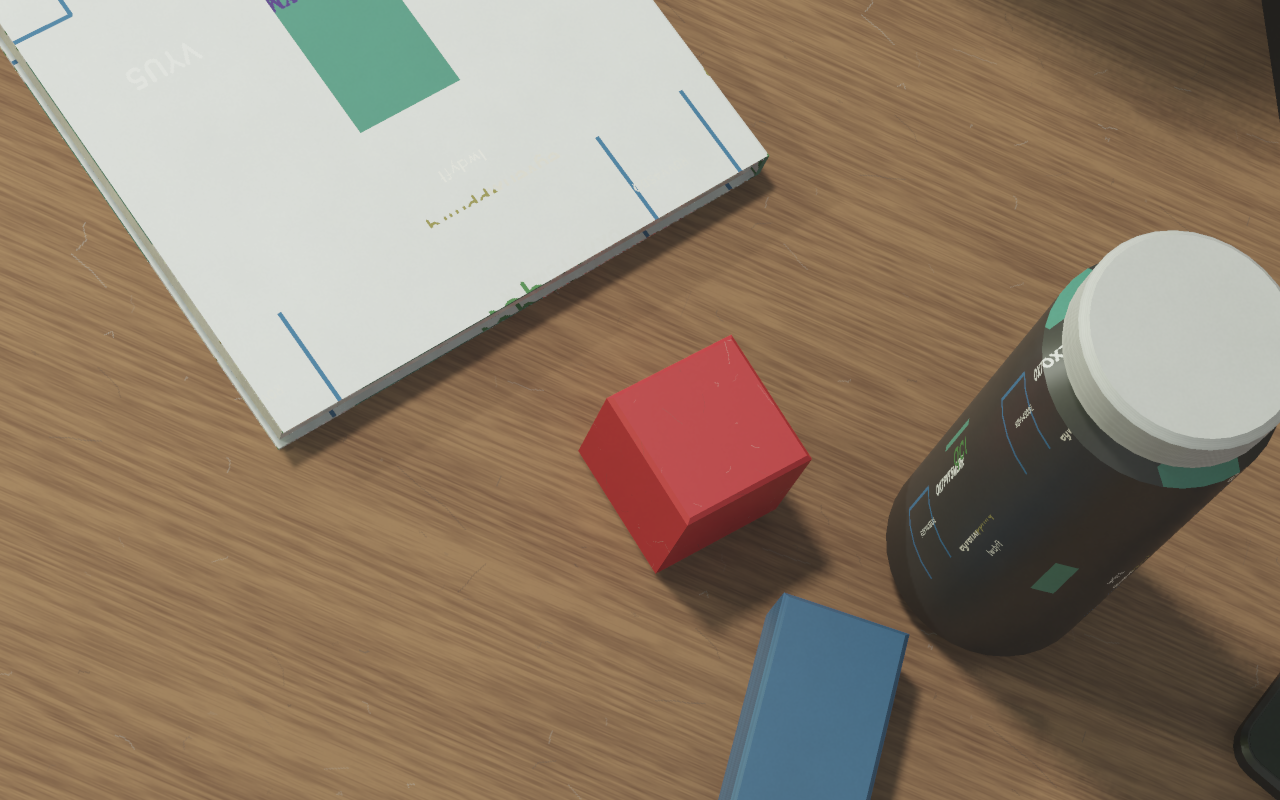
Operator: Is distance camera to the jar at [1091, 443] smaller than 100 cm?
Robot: yes
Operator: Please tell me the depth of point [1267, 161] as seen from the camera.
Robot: around 91.9 cm
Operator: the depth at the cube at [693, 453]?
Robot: around 79.8 cm
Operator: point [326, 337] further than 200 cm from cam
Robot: no
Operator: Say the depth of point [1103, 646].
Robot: around 84.6 cm
